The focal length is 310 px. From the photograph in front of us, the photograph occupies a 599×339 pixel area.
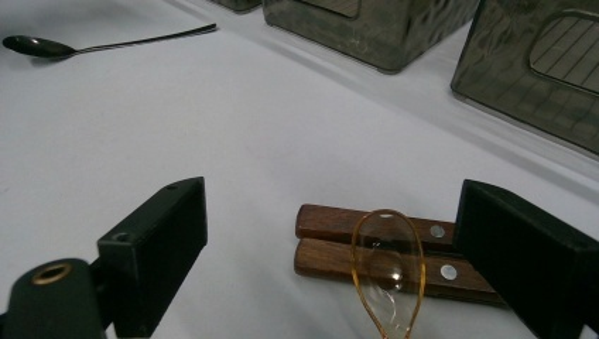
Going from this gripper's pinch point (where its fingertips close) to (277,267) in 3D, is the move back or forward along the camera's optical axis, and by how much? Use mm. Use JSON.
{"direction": "forward", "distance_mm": 26}

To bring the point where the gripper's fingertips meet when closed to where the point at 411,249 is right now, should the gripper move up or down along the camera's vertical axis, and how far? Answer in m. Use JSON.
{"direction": "down", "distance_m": 0.026}

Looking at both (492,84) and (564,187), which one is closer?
(564,187)

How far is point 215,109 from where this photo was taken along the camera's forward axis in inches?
8.52

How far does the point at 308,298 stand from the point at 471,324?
63 mm

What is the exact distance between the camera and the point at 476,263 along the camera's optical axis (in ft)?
0.28

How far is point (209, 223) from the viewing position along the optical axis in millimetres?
157

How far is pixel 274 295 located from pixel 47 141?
0.649ft

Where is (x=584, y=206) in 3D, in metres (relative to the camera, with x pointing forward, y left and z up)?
(0.142, -0.133, -0.018)

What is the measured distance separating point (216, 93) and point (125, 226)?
18.1cm

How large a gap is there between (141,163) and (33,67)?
198 mm

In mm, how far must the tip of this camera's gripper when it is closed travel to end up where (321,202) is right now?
47

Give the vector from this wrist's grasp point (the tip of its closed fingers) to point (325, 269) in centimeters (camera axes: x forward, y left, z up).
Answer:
(1.4, -0.2, -3.5)

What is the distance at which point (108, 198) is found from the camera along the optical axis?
0.571 feet

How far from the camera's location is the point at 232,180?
0.17 m

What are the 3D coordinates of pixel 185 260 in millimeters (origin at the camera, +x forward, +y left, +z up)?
(77, 29, -23)

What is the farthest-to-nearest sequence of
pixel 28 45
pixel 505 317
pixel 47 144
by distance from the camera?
pixel 28 45 → pixel 47 144 → pixel 505 317

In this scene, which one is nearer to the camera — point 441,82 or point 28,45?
point 441,82

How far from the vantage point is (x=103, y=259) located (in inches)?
2.26

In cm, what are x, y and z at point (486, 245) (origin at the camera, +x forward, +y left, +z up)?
(8.1, -5.0, -2.0)

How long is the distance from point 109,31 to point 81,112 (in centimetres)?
13.6

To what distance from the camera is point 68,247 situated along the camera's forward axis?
0.16 m

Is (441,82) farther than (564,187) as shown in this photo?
Yes

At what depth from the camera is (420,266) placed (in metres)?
0.12

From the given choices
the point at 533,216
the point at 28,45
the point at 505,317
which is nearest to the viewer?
the point at 533,216

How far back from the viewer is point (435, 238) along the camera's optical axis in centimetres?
13.0

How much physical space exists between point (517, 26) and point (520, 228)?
13.2cm
